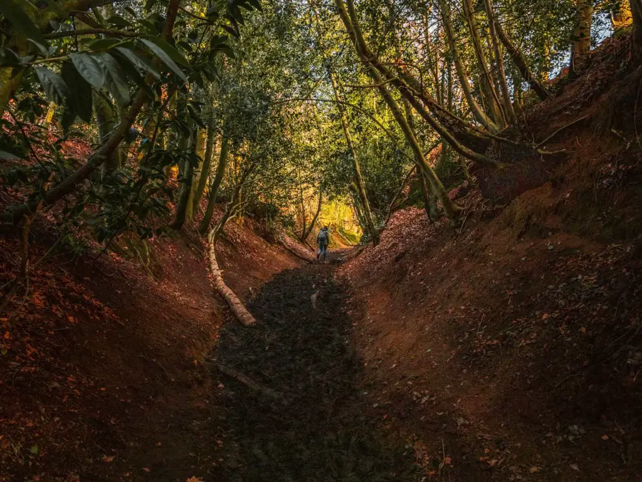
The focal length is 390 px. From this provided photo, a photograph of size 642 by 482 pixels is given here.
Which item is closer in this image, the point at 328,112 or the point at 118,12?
the point at 118,12

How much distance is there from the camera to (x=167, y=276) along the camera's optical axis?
10852 mm

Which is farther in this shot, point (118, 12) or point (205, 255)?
point (205, 255)

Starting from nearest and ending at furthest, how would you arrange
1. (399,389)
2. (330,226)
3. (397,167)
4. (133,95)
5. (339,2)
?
(133,95) → (399,389) → (339,2) → (397,167) → (330,226)

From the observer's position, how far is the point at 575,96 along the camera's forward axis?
8.21 m

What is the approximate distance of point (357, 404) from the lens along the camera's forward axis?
6.05 metres

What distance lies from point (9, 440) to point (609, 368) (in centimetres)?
570

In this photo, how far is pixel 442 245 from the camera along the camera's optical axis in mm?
10742

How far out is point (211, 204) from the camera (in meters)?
16.3

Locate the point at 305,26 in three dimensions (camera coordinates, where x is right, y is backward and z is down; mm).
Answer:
(-435, -10977, -6078)

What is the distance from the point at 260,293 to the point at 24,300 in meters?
9.25

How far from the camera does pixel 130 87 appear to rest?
5.49 meters

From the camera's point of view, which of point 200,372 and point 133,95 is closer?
point 133,95

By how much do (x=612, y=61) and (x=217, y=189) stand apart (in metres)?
13.4

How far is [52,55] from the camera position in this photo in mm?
1444

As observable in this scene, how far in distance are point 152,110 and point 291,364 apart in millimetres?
5245

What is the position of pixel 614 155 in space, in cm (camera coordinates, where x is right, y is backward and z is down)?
(466, -616, -136)

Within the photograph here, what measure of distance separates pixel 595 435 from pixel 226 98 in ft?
42.0

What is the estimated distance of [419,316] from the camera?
8.07 m

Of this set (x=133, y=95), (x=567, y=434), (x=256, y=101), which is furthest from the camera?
(x=256, y=101)

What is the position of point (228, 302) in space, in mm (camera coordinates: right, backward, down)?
(-2710, -11367, 1792)

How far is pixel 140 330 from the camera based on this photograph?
6848 millimetres

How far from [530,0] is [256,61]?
29.4 feet
